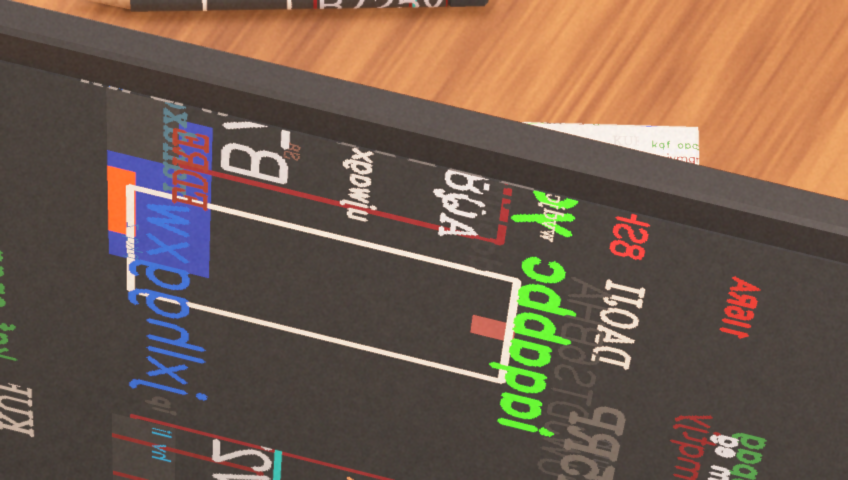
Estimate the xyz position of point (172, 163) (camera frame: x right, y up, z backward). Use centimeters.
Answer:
(-4.8, 1.4, -63.1)

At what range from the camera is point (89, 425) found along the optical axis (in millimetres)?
714

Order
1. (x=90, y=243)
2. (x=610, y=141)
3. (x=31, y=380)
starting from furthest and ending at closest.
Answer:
1. (x=610, y=141)
2. (x=31, y=380)
3. (x=90, y=243)

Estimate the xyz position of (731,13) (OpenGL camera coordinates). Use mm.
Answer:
(80, 59, -872)

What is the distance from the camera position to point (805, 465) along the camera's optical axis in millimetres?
659

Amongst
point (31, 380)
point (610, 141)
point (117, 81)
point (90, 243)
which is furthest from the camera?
point (610, 141)

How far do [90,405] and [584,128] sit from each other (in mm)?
163

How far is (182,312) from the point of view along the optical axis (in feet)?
2.200

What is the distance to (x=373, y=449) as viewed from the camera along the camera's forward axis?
0.694 meters

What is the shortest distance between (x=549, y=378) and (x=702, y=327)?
0.130 feet

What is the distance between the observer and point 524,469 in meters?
0.686

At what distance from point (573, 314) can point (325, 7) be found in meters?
0.244

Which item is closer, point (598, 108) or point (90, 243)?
point (90, 243)

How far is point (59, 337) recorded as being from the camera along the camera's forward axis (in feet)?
2.261

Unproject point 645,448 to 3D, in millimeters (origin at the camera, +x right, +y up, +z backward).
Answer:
(44, -42, -668)

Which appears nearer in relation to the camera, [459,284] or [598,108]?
[459,284]

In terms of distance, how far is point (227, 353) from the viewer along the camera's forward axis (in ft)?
2.226

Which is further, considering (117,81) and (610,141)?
(610,141)

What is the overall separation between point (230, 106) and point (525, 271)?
65 millimetres

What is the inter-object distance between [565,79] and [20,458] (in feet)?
0.657

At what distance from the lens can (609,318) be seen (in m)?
0.636

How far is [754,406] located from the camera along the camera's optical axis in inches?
25.48

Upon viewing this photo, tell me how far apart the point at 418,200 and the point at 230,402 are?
9.2cm
